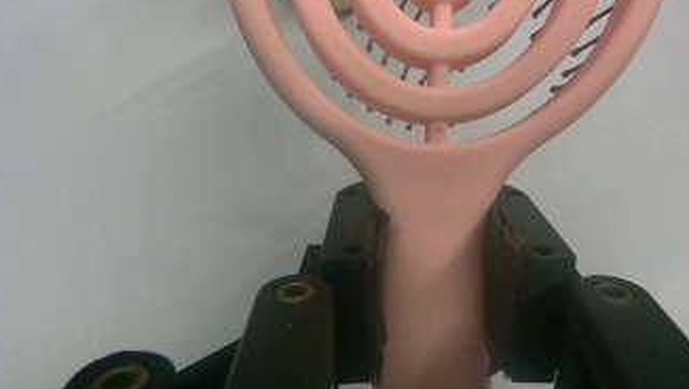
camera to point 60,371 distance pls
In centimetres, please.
approx. 16.8 cm

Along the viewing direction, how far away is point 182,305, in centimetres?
approx. 17.4 cm

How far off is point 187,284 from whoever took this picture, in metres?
approx. 0.178 m

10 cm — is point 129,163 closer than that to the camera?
no

